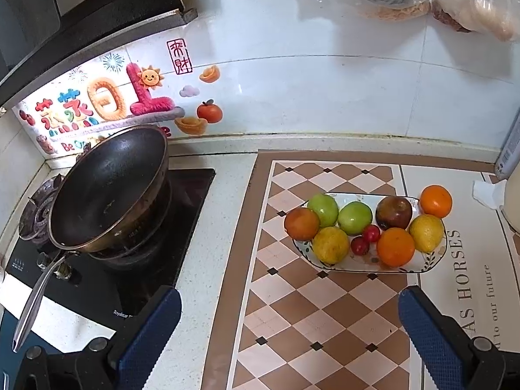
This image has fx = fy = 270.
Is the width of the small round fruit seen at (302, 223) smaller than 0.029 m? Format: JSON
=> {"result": false}
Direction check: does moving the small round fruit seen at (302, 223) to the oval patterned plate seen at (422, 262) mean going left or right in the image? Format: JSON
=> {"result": "right"}
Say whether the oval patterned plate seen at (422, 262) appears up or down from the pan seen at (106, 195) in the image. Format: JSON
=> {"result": "down"}
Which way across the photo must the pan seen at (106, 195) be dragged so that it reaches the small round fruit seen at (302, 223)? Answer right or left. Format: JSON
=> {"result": "right"}
